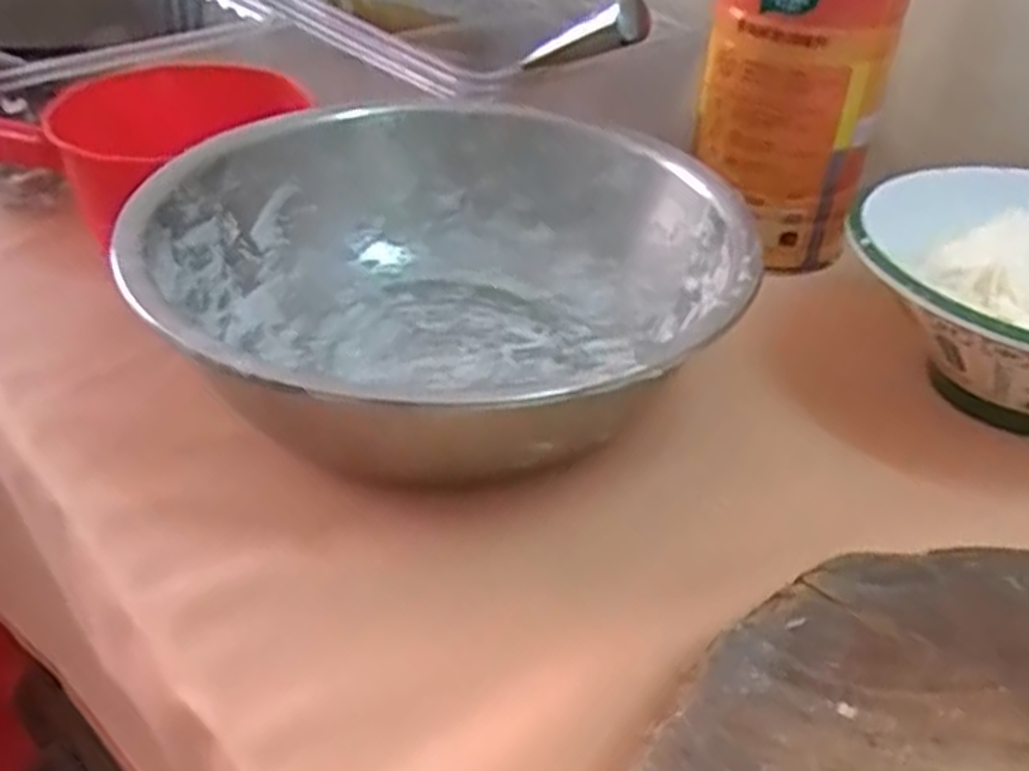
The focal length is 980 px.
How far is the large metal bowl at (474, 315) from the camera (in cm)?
58.9
